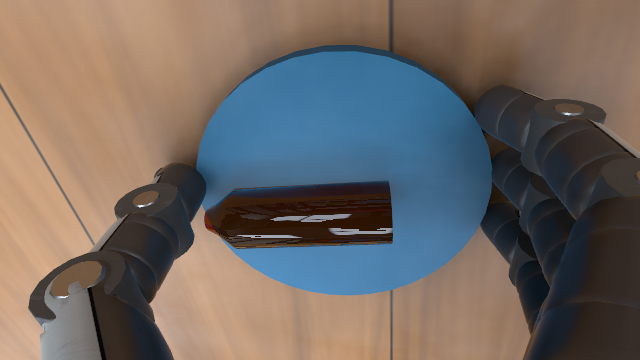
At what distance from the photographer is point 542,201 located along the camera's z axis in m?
0.103

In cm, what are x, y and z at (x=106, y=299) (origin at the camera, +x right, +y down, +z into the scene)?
(-4.7, 2.7, 8.1)

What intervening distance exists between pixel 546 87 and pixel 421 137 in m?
0.043

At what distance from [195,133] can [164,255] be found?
5.1 centimetres

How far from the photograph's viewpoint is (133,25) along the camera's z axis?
4.65 inches

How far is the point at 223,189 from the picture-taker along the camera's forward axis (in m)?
0.141

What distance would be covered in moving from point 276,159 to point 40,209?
4.61 inches

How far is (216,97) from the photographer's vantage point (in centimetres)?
12.9

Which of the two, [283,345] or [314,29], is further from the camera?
[283,345]

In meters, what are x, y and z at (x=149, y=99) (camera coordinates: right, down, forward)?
(-0.061, -0.029, 0.132)

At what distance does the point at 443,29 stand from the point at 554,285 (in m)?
0.083

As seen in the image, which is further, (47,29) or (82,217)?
(82,217)

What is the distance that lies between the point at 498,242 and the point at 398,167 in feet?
0.146

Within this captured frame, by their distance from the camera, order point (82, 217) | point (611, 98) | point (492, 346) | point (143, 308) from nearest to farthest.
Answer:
1. point (143, 308)
2. point (611, 98)
3. point (82, 217)
4. point (492, 346)

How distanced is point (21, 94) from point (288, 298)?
141 millimetres

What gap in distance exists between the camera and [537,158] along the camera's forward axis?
0.092 meters

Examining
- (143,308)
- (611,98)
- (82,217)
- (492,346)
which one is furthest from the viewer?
(492,346)

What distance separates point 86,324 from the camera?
0.075 metres

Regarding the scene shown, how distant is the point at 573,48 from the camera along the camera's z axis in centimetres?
11.2

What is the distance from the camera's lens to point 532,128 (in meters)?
0.096

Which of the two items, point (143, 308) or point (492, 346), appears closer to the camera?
point (143, 308)

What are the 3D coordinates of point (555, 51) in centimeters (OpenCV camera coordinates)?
(7.2, -3.9, 11.3)

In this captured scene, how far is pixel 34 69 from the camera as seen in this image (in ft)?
0.423
